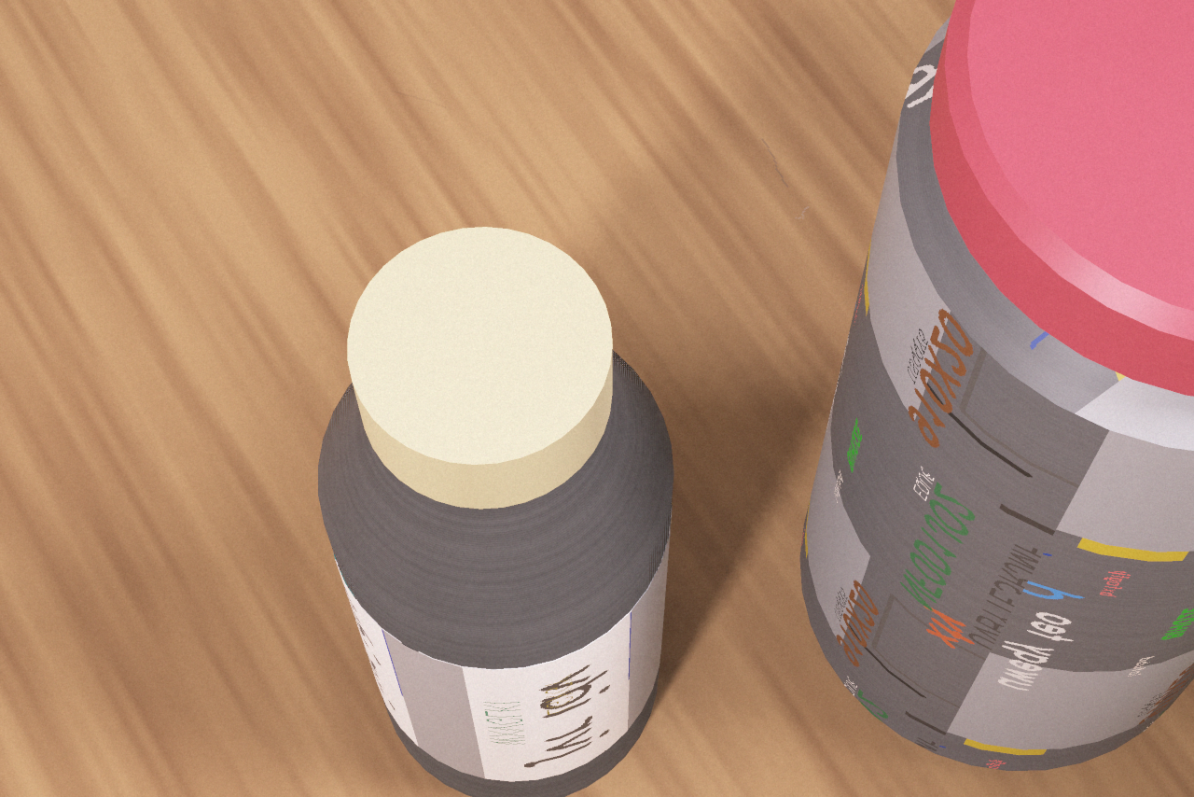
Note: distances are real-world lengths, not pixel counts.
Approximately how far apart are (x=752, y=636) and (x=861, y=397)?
8.8cm

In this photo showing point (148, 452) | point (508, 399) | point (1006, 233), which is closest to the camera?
point (1006, 233)

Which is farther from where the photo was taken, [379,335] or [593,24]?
[593,24]

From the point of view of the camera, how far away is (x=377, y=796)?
0.33m

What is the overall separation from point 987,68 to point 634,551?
0.261 feet

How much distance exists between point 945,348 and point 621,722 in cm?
10.9

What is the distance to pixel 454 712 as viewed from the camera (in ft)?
0.95

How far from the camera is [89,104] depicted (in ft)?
1.28

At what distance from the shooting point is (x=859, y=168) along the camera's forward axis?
383mm

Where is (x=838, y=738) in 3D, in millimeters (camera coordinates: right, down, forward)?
(39, 55, 337)

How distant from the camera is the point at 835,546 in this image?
30.5 cm

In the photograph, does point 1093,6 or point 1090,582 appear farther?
point 1090,582

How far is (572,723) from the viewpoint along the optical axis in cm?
29.8

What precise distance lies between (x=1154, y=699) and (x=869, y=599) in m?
0.04

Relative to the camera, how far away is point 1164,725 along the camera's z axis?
33.8 cm

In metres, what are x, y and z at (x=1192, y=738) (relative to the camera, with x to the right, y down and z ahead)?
(0.097, 0.055, 0.337)

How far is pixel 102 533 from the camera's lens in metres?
0.35
